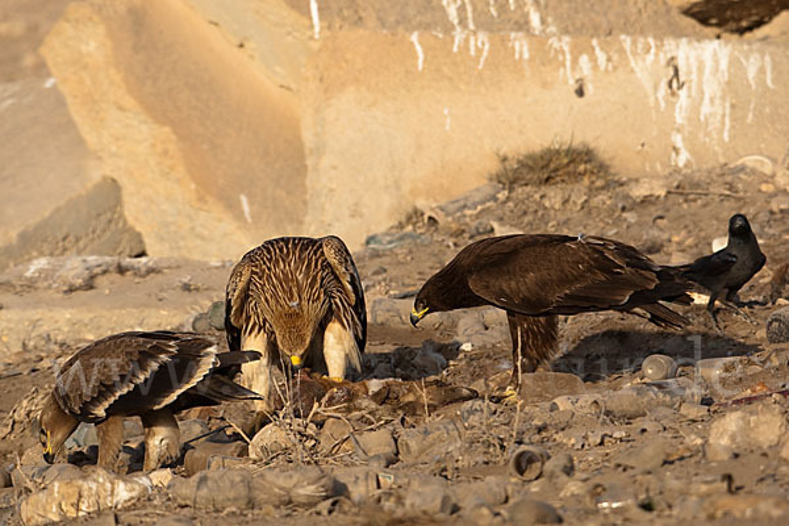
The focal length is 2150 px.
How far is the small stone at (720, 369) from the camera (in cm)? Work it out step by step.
Edge pixels: (697, 368), (739, 364)
Real span ≈ 24.7 cm
Span in pixels = √((739 - 697)² + (368 - 364)²) = 42 px
Distance from the camera = focal length · real span / span in pixels = 2150 · 24.7 / 42 = 1264.4 cm
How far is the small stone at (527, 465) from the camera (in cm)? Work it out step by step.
Edge pixels: (509, 459), (548, 459)
Real span ≈ 15.6 cm
Span in pixels = 548 - 509 = 39 px
Distance from the camera = focal length · real span / span in pixels = 2150 · 15.6 / 39 = 860.0 cm
